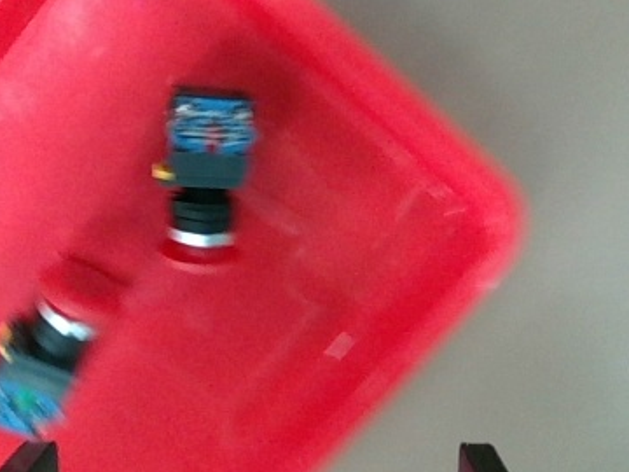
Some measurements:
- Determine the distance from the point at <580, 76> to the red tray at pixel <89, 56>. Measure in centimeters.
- The distance is about 23.6 cm.
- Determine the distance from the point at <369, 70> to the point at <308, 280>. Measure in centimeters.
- The distance is about 11.4 cm.
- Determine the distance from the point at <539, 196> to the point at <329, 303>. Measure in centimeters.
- The distance is about 12.5 cm.
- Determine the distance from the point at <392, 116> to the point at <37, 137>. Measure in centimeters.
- The distance is about 15.5 cm.
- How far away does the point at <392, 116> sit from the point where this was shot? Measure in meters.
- About 0.298 m from the camera.
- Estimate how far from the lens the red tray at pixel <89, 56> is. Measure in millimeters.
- Depth: 281 mm.
